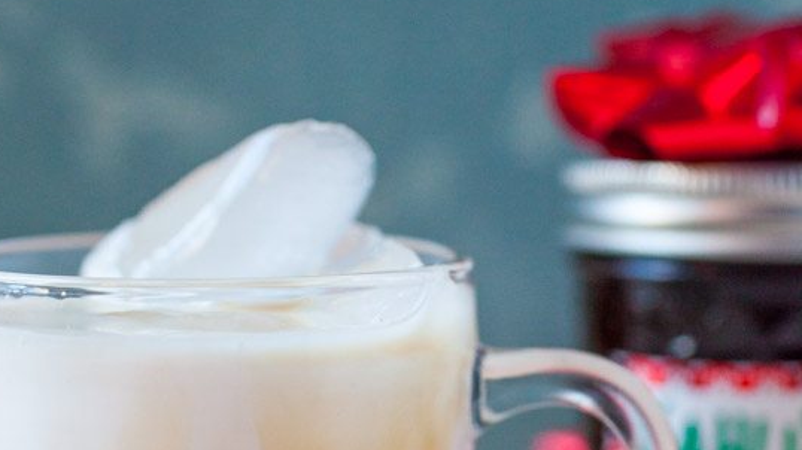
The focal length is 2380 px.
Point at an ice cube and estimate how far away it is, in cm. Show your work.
Pixel: (249, 209)
Edges: (82, 271), (371, 161)
Size in pixels = sqrt((371 - 82)^2 + (271 - 161)^2) = 309 px
Real size ≈ 4.9 cm
Depth = focal length * real size / size in pixels = 2380 * 4.9 / 309 = 37.7 cm
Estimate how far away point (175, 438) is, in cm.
34.7
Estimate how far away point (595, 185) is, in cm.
46.7
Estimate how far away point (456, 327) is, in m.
0.37
